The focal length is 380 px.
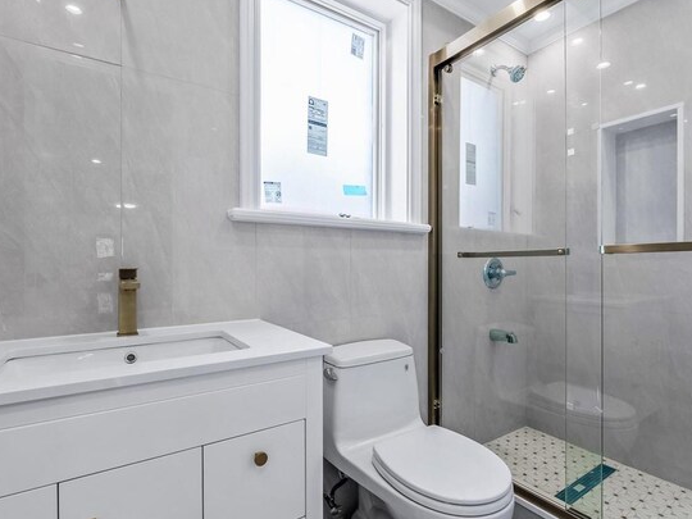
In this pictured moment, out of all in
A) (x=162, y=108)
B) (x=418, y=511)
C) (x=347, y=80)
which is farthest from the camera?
(x=347, y=80)

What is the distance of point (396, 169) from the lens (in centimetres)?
191

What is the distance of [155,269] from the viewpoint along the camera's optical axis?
1.24 meters

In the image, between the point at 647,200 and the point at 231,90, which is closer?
the point at 231,90

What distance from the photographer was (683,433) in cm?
165

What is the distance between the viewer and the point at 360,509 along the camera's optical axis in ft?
4.93

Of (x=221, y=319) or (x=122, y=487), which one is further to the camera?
(x=221, y=319)

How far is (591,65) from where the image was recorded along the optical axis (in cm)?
170

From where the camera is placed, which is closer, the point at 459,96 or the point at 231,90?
the point at 231,90

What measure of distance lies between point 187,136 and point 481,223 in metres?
1.41

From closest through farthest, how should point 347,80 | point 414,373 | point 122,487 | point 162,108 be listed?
point 122,487 < point 162,108 < point 414,373 < point 347,80

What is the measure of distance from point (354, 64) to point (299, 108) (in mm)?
431

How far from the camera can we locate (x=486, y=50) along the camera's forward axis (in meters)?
1.86

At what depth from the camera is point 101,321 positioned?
45.9 inches

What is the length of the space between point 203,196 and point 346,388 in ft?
2.80

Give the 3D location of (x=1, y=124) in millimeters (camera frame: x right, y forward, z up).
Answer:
(-937, 1065, 365)

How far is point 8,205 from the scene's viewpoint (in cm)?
106

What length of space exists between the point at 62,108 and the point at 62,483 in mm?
1012

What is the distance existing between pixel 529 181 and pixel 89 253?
1.91 metres

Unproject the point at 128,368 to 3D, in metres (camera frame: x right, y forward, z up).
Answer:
(-0.46, 0.80, -0.23)

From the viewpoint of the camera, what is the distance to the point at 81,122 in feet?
3.81

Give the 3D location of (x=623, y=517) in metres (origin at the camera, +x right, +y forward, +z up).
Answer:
(1.08, 1.42, -1.00)

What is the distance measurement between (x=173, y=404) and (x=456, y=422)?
5.16 ft
